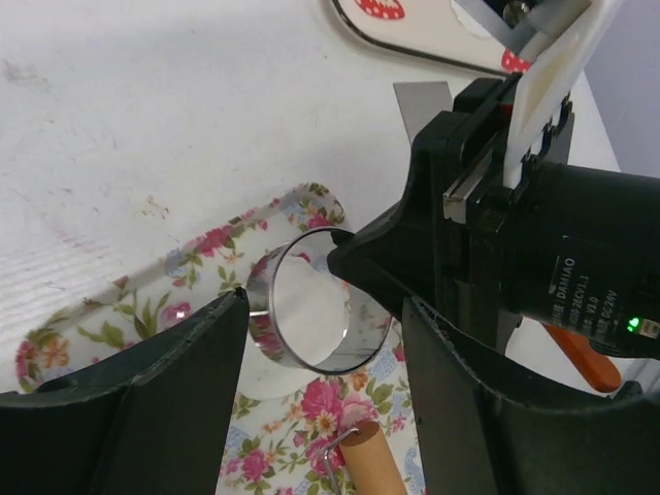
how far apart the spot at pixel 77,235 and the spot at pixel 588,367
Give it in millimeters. 359 mm
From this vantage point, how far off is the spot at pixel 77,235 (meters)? 0.248 m
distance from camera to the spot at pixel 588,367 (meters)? 0.331 m
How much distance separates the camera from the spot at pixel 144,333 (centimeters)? 25.4 cm
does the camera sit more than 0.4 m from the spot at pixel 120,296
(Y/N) N
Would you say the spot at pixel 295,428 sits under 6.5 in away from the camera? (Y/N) N
